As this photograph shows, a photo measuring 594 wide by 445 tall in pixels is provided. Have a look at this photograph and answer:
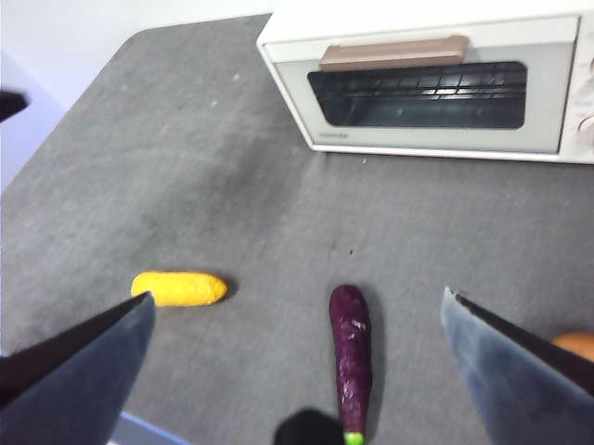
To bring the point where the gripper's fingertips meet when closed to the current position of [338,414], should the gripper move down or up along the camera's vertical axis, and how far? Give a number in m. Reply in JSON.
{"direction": "down", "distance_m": 0.161}

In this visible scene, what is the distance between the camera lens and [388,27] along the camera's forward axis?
37.3 centimetres

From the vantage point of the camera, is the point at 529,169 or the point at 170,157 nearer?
the point at 529,169

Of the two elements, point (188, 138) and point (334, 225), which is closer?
point (334, 225)

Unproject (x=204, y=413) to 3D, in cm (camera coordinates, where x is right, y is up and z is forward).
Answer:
(-10.7, -20.7, 45.3)

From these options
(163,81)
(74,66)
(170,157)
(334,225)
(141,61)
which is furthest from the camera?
(74,66)

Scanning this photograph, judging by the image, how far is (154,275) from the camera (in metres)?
0.531

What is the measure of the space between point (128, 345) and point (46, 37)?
56.38 inches

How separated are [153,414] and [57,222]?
42.7 cm

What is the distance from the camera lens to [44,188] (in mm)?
804

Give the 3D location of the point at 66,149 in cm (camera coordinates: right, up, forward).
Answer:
(-48.1, 14.5, 85.1)

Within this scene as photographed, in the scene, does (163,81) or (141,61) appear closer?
(163,81)

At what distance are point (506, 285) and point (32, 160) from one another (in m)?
0.915

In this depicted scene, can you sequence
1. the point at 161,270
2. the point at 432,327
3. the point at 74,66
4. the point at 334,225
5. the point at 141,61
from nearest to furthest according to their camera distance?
the point at 432,327 < the point at 334,225 < the point at 161,270 < the point at 141,61 < the point at 74,66

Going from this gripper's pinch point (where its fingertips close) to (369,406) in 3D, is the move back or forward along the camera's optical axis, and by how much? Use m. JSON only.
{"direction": "forward", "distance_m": 0.265}

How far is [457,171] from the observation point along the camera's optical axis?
504mm

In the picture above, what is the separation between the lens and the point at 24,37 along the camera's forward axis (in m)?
1.263

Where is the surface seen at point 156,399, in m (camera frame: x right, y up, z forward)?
(-0.170, -0.204, 0.483)

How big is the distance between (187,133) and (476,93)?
49.8cm

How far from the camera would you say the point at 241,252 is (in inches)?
21.76

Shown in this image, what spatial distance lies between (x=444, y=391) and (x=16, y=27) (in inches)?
58.69

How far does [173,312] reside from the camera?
0.539m

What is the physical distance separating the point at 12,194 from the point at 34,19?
64.0cm

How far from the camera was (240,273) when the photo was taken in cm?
53.6

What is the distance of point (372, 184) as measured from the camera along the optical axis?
538 millimetres

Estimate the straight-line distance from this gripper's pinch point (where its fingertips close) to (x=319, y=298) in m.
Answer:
0.350

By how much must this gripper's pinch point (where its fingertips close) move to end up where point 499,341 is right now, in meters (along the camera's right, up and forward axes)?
(0.048, -0.004, -0.031)
